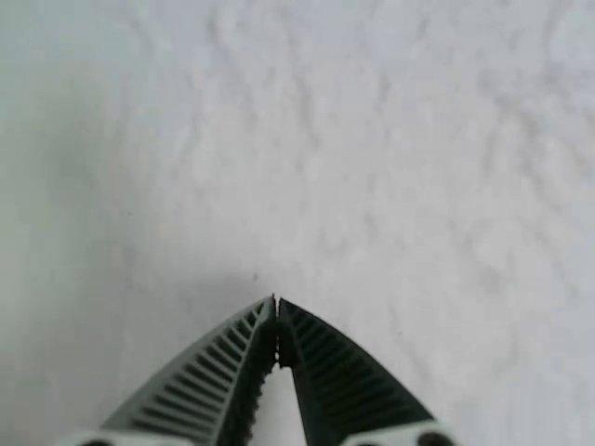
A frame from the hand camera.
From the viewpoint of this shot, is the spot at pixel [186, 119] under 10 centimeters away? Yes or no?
no
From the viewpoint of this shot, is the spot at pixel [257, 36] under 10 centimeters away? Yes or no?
no
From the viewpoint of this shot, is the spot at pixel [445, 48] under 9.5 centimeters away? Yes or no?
no
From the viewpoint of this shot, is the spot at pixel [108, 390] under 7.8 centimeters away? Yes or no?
no
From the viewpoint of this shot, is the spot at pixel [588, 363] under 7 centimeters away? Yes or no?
no
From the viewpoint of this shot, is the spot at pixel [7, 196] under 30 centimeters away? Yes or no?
yes
